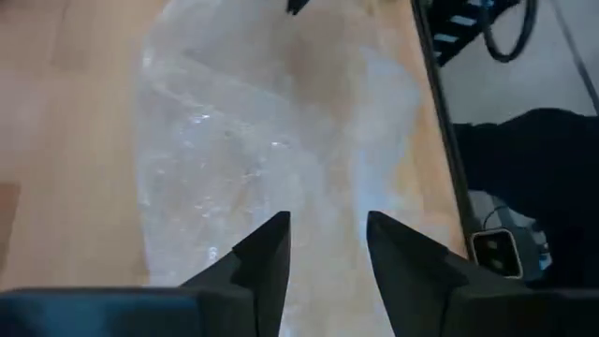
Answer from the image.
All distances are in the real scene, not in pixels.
- How far is it from pixel x=183, y=157 over to pixel x=132, y=194?
- about 2 inches
- Pixel x=397, y=55 — depth?
- about 15 inches
- Give me the range from the camera to pixel x=132, y=194.
- about 10 inches
- Looking at this photo, what's the depth of pixel x=145, y=43?
- about 11 inches
- Is pixel x=339, y=66 or is pixel x=79, y=319 the farther one from the camera?
- pixel x=339, y=66
- Which is closest to the camera between pixel x=183, y=157 and pixel x=432, y=148?
- pixel x=183, y=157
